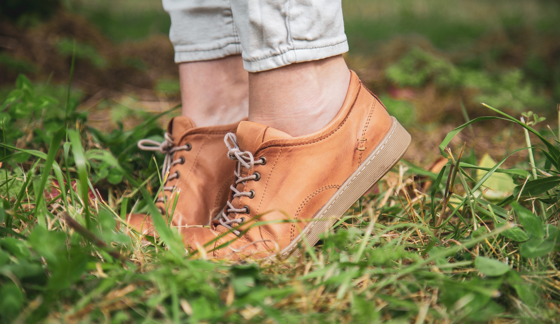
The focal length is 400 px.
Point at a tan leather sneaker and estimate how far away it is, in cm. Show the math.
Position in the image: (301, 179)
Endpoints: (192, 250), (393, 117)
Apparent span = √((393 - 192)² + (250 - 117)²) = 241 px
Real span ≈ 23.3 cm
Depth = focal length · real span / apparent span = 400 · 23.3 / 241 = 38.7 cm
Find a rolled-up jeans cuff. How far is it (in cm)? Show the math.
Position in the image: (295, 56)
Endpoints: (243, 66), (347, 46)
Apparent span = √((347 - 243)² + (66 - 46)²) = 106 px
Real span ≈ 9.5 cm
Depth = focal length · real span / apparent span = 400 · 9.5 / 106 = 35.8 cm
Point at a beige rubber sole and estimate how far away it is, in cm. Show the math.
Position in the image: (355, 185)
Endpoints: (285, 257), (406, 132)
Apparent span = √((406 - 285)² + (257 - 132)²) = 174 px
Real span ≈ 17.7 cm
Depth = focal length · real span / apparent span = 400 · 17.7 / 174 = 40.7 cm
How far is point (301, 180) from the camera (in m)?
0.383
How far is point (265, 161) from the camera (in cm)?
38.0
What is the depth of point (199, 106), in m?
0.468
